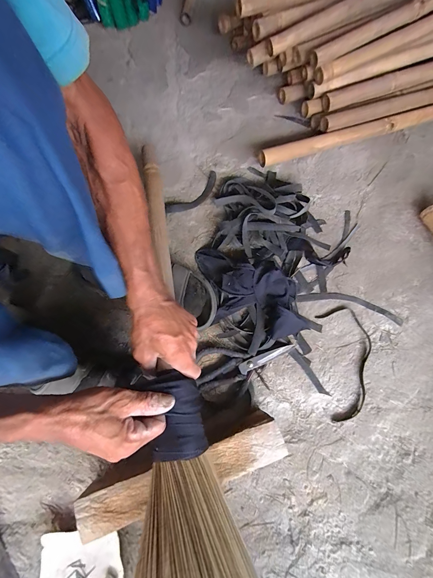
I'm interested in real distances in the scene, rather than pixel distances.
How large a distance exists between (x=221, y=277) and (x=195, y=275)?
0.052 m

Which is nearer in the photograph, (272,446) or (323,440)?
(272,446)

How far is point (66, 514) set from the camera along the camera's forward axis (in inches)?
16.13

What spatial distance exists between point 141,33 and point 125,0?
0.087m

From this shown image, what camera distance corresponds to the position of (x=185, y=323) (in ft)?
1.205

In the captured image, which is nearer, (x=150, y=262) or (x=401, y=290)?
(x=150, y=262)

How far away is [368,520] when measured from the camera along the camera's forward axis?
415mm

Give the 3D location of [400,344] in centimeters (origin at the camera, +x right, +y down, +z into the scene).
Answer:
(36.9, 11.1, 51.3)

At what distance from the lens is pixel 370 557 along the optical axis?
0.395 metres

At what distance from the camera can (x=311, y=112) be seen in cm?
67.0

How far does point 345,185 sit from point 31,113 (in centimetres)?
65.6

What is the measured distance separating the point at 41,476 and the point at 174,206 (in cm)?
56.6

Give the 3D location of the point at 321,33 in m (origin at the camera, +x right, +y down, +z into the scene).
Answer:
(0.256, -0.618, 0.620)

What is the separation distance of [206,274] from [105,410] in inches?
12.30

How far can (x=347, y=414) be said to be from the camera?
466 millimetres

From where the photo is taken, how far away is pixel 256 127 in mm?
696

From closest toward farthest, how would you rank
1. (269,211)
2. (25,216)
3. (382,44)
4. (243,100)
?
(25,216) < (269,211) < (382,44) < (243,100)

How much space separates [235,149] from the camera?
660 mm

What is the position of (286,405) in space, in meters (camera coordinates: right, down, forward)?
(0.129, 0.216, 0.473)

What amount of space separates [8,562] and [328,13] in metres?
1.241

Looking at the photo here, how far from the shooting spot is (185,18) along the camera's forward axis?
34.23 inches

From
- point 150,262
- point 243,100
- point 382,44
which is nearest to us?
point 150,262

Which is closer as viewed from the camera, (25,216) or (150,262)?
(25,216)
